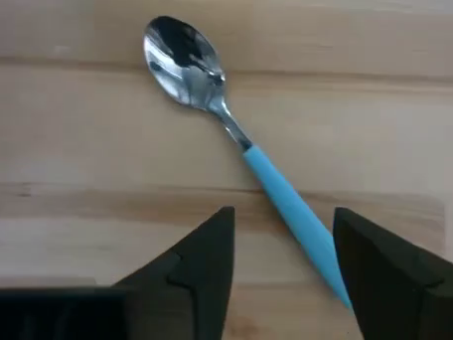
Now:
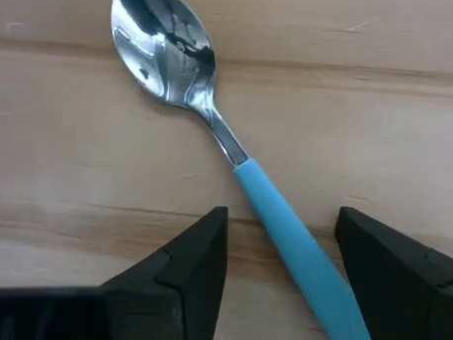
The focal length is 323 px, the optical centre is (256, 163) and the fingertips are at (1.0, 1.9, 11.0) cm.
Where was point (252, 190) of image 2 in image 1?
[257, 169]
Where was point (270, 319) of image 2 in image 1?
[275, 260]
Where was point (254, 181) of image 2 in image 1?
[258, 162]
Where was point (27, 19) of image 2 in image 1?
[72, 43]
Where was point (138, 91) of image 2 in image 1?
[164, 98]
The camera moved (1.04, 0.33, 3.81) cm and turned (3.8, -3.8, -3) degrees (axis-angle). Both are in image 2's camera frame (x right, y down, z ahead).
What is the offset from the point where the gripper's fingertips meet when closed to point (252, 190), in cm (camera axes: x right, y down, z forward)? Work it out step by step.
Same point in image 1: (257, 169)
Lens distortion: small
Without the rotation = (257, 169) rotated by (-3.8, 3.8, 3) degrees = (278, 191)
Shift in x = 278 - 252 = 26 px
Pixels from centre = 278 - 256 = 22 px
Depth = (focal length · move right - pixels from centre · move ahead) / shift = (323 · 1.04 - 22 · 3.81) / 26 = (335.92 - 83.82) / 26 = 252.1 / 26 = 9.7 cm
Right of the camera = (x - centre x) · depth / focal length = (252 - 256) · 9.7 / 323 = -0.1 cm
Down from the camera = (y - centre y) · depth / focal length = (190 - 163) · 9.7 / 323 = 0.8 cm
From the fingertips = (right, down, depth) - fingertips = (-0.1, 0.8, 9.7) - (1.0, 1.9, 11.0) = (-1.1, -1.1, -1.3) cm
Would the fingertips close on that exact spot? maybe
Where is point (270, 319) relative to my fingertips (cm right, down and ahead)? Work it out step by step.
Same point in image 1: (275, 260)
Lens distortion: small
Without the rotation = (275, 260) rotated by (-3.8, 3.8, 3) degrees = (291, 286)
Shift in y = 286 - 319 = -33 px
Pixels from centre = 286 - 163 = 123 px
Depth = (focal length · move down - pixels from centre · move ahead) / shift = (323 · 0.33 - 123 · 3.81) / (-33) = (106.59 - 468.63) / (-33) = -362.04 / (-33) = 11.0 cm
Right of the camera = (x - centre x) · depth / focal length = (270 - 256) · 11.0 / 323 = 0.5 cm
Down from the camera = (y - centre y) · depth / focal length = (319 - 163) · 11.0 / 323 = 5.3 cm
From the fingertips = (right, down, depth) - fingertips = (0.5, 5.3, 11.0) - (1.0, 1.9, 11.0) = (-0.5, 3.4, 0.0) cm
Would the fingertips close on that exact spot? no
